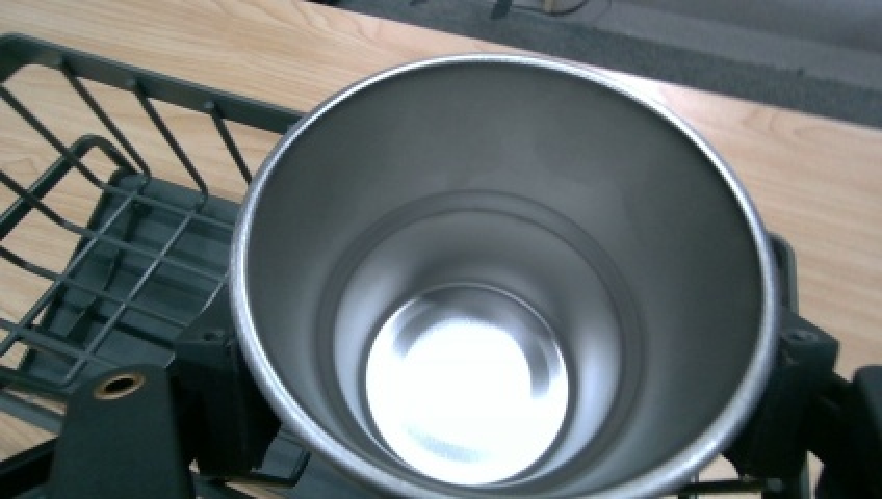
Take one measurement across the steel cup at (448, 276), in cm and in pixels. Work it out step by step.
Real size ≈ 6.6 cm
Endpoints: (234, 276), (774, 276)
Apparent size = 774 − 234 = 540 px
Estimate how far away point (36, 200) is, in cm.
15.7
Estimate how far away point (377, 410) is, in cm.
10.6
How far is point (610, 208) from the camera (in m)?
0.084
